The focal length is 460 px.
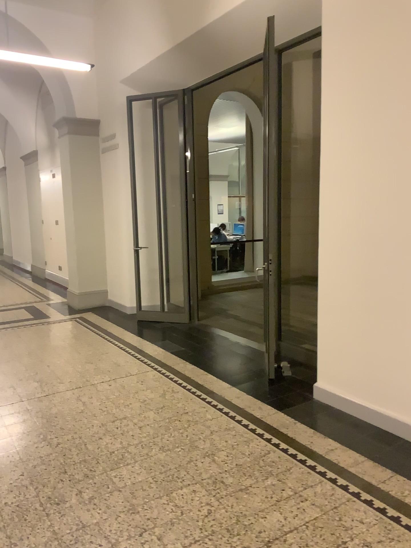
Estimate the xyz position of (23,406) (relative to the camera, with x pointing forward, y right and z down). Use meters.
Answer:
(3.65, -1.45, 1.11)

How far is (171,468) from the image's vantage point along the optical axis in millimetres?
2723

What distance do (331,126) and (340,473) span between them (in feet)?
7.67

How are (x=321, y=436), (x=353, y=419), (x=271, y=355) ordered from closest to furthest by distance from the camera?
(x=321, y=436) → (x=353, y=419) → (x=271, y=355)

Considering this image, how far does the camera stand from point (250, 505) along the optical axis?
2391 mm

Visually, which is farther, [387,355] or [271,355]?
[271,355]

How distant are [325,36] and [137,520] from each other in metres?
3.38

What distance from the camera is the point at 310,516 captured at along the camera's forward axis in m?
2.30

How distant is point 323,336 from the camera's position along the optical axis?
3.58 meters

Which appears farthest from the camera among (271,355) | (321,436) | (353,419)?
(271,355)

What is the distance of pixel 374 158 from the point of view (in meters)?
3.08

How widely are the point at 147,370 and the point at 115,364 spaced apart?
38cm

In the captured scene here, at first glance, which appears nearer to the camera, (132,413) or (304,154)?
(132,413)

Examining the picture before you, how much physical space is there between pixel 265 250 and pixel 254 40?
2.12m

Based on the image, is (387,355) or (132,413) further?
(132,413)

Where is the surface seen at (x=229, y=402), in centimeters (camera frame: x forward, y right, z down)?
(364, 20, 108)

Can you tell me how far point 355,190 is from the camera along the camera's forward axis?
10.7 ft

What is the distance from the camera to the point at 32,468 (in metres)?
2.76

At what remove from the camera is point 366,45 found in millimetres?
3061

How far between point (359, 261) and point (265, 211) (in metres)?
1.69

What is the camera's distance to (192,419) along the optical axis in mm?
3363

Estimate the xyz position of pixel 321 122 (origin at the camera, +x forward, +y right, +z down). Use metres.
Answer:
(3.41, 0.87, -1.09)

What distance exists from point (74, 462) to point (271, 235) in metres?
2.90
